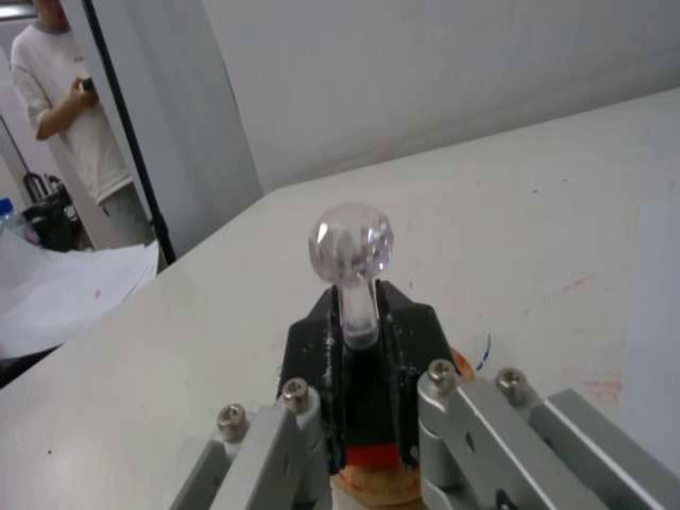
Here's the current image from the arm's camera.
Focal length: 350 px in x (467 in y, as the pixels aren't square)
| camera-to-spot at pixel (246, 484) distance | 6.5 cm |
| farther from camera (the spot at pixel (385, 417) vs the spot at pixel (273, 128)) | the spot at pixel (273, 128) |
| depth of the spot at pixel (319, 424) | 8.7 cm |
